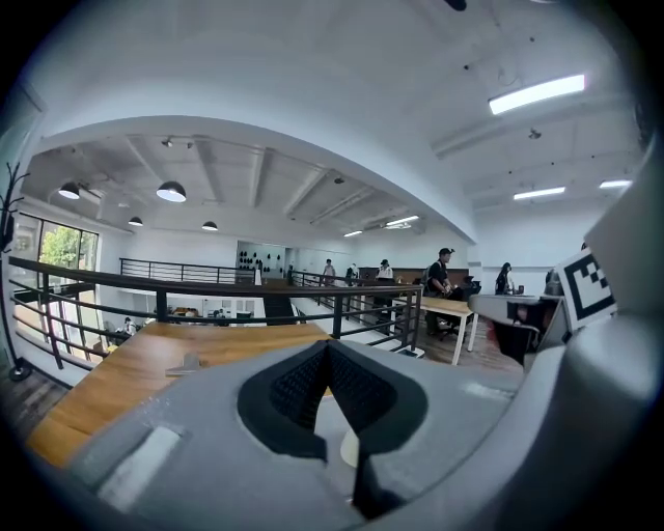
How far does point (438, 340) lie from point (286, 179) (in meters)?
5.72

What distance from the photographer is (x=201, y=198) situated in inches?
190.85

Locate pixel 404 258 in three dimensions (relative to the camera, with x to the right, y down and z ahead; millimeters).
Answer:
(2939, -193, 5948)

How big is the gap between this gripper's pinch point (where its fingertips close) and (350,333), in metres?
1.44

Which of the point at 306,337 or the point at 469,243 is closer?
the point at 306,337

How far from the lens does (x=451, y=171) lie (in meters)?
2.85

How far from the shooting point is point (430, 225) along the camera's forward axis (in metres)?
5.28

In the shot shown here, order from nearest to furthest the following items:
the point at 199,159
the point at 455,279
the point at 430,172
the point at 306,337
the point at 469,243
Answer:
the point at 306,337, the point at 430,172, the point at 199,159, the point at 469,243, the point at 455,279

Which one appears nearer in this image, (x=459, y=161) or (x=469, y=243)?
(x=459, y=161)

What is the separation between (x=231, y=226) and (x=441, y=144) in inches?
284.28

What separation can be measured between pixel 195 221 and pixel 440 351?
27.791 ft

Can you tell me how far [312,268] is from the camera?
7.20 m

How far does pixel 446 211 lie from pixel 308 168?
351.6 cm

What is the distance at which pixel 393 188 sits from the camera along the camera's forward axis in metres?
1.75

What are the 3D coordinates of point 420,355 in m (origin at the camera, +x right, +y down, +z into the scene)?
(1.194, 1.224, 1.742)

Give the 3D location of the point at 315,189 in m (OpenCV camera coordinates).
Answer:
(-0.483, -2.403, 4.759)

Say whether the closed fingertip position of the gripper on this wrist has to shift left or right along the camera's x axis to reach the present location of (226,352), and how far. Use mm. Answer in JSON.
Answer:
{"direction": "left", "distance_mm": 456}

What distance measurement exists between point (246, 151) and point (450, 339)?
6115 mm

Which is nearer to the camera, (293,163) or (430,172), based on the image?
(430,172)

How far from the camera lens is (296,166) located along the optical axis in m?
3.79

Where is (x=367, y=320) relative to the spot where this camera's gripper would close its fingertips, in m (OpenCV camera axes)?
(0.769, 1.161, 3.031)

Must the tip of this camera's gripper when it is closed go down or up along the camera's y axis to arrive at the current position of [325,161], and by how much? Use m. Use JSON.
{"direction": "up", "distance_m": 1.066}

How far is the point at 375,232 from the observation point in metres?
7.07

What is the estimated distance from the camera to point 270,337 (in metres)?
0.77

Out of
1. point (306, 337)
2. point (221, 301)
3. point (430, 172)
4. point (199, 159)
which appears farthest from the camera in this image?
point (221, 301)

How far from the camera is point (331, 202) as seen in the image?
567.0 cm

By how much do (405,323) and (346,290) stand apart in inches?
48.71
